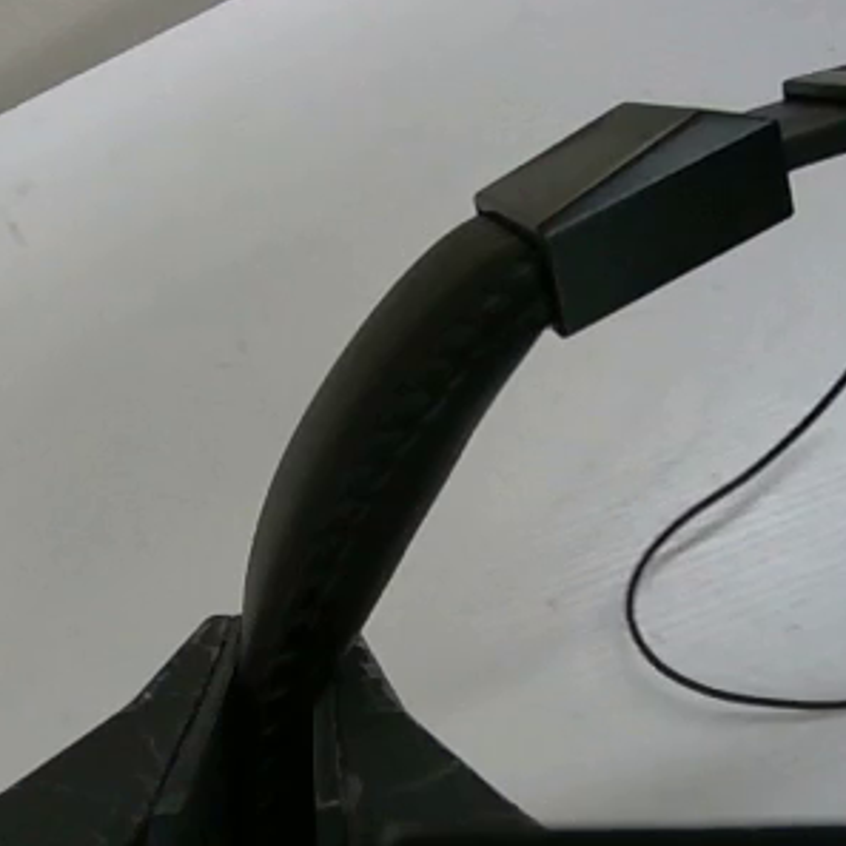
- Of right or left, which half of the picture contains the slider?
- right
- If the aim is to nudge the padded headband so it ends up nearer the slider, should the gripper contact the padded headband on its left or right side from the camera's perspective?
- left
